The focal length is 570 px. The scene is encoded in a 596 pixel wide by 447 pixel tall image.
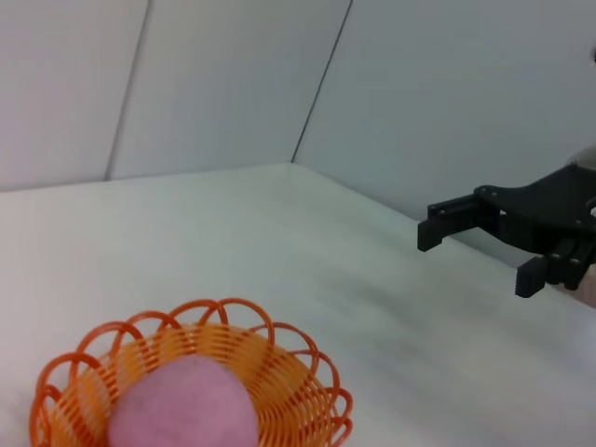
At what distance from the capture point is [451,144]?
0.82 metres

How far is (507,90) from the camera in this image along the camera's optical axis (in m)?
0.78

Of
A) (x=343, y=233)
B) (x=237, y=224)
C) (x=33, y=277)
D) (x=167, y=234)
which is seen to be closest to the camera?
(x=33, y=277)

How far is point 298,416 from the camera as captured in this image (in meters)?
0.30

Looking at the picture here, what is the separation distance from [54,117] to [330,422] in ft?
1.11

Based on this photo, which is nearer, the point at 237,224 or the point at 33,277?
the point at 33,277

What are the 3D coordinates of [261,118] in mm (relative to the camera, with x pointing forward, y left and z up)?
(763, 41, 145)

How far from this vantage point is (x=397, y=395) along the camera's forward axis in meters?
0.39

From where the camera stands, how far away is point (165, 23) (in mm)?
530

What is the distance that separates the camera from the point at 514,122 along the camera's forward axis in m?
0.78

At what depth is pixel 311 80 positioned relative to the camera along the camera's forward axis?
2.769 feet

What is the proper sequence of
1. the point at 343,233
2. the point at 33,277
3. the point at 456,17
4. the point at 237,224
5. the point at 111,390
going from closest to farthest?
the point at 111,390
the point at 33,277
the point at 237,224
the point at 343,233
the point at 456,17

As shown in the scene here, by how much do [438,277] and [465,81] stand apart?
0.31m

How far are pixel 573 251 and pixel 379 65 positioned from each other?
555 millimetres

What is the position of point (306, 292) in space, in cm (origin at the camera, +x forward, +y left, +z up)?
(48.1, -1.3, -5.7)

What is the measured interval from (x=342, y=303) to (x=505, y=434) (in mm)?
161

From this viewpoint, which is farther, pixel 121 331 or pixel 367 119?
pixel 367 119

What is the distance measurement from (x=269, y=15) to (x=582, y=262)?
18.54 inches

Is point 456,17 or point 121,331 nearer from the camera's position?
point 121,331

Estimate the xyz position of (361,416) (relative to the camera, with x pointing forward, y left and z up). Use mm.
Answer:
(350, -43, -117)

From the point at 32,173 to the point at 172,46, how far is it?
181 millimetres

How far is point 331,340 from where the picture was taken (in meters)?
0.42

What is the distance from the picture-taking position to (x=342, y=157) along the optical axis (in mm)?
888
